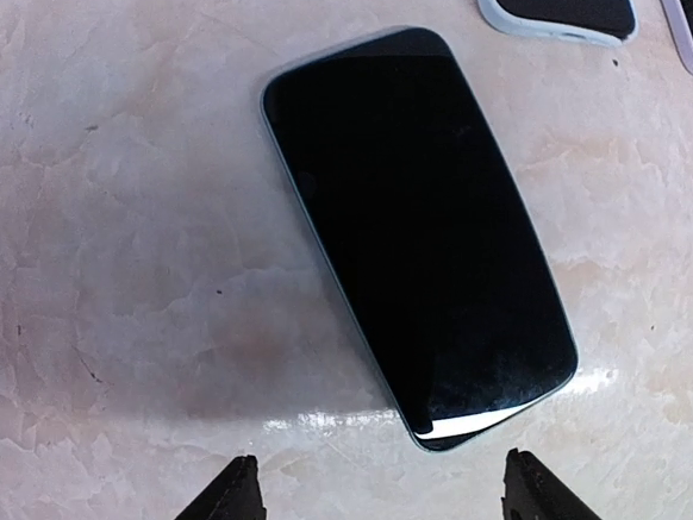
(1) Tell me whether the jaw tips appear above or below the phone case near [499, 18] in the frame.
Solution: below
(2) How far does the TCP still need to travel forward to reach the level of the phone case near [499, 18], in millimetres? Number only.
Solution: 101
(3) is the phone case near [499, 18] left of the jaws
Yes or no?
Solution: no
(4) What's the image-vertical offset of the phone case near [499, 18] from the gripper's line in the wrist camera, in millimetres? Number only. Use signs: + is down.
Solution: -112
